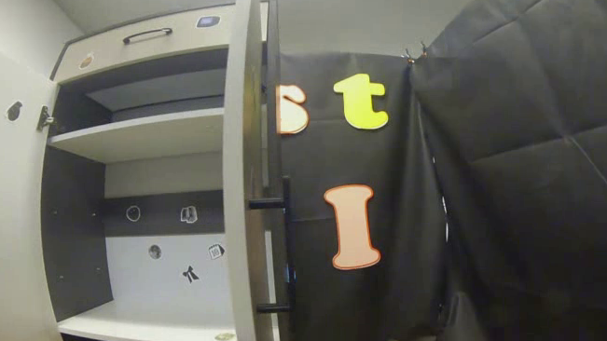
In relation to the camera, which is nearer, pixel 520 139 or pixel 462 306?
pixel 520 139

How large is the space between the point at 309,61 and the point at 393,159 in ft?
1.87

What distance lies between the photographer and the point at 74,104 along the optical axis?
1.670 ft

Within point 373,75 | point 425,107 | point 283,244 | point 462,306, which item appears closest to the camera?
point 283,244

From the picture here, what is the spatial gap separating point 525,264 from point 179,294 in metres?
0.84

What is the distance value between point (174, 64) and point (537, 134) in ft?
2.49

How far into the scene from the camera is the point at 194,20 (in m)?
0.52

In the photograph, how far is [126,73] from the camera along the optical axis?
0.52 m

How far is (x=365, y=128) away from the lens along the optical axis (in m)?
1.09

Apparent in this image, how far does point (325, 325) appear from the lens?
0.86m

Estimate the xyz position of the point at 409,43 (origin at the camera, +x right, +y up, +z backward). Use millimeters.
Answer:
(484, 707, -1251)

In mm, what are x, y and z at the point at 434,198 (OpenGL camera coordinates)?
(453, -99, -970)

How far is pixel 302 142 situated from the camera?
1045mm

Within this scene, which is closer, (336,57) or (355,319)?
(355,319)

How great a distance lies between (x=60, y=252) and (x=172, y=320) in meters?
0.29

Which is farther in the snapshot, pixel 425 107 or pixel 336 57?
pixel 336 57

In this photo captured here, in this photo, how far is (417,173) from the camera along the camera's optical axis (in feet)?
3.38

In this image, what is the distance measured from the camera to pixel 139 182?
2.243 ft

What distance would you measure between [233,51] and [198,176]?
0.54m

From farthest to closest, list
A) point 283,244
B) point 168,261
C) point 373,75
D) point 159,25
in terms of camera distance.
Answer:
1. point 373,75
2. point 168,261
3. point 159,25
4. point 283,244

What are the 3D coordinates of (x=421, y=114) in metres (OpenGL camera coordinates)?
(0.450, 0.262, -1.086)

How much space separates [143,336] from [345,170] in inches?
32.76

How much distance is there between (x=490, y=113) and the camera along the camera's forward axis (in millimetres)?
657
